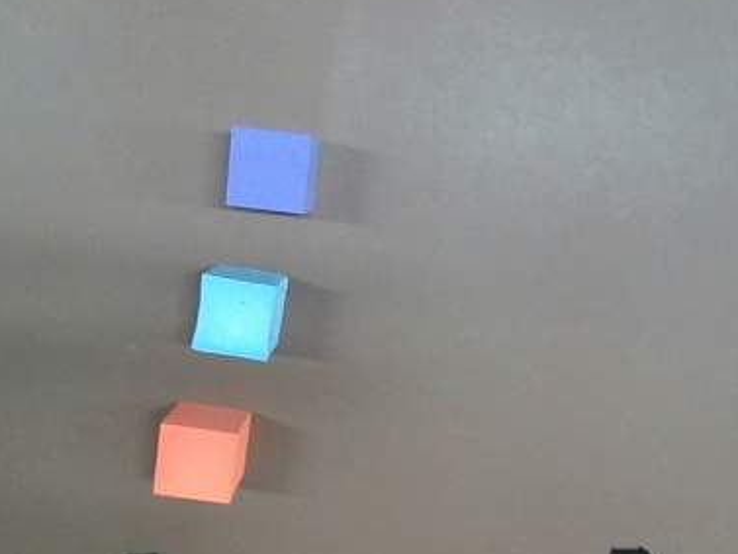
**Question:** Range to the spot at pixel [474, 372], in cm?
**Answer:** 65.2 cm.

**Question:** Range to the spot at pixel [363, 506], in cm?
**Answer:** 67.6 cm.

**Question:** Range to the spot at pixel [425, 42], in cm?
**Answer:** 61.3 cm.

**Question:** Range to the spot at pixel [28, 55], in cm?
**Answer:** 63.4 cm.

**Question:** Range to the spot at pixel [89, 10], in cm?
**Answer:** 62.6 cm.

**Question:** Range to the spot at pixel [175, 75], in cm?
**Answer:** 63.0 cm.

